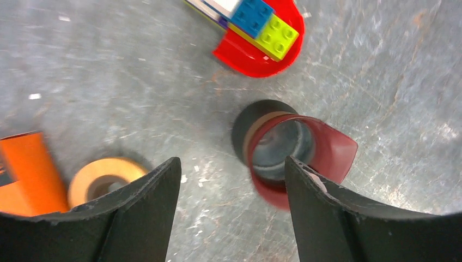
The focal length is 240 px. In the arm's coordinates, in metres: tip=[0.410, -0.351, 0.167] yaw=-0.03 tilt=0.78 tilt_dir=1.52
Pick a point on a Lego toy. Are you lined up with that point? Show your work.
Lego toy: pixel (274, 41)
Spot straight below the gripper: (230, 134)
Error right in the picture ≈ 0.045 m
Error up in the picture ≈ 0.099 m
Picture right, in the arm's axes = (cos(yaw), sin(yaw)) = (cos(-0.03), sin(-0.03)) = (1.000, -0.030)
Picture up, in the arm's axes = (-sin(yaw), cos(yaw)) = (0.030, 1.000)
Move = error right × picture right + error up × picture up = 0.045 × (1.000, -0.030) + 0.099 × (0.030, 1.000) = (0.048, 0.098) m
New position = tip + move = (0.410, -0.351) + (0.048, 0.098) = (0.458, -0.253) m
Distance to move = √(0.048² + 0.098²) = 0.109 m
Lined up (within 0.02 m)? 0.109 ≥ 0.02, so no
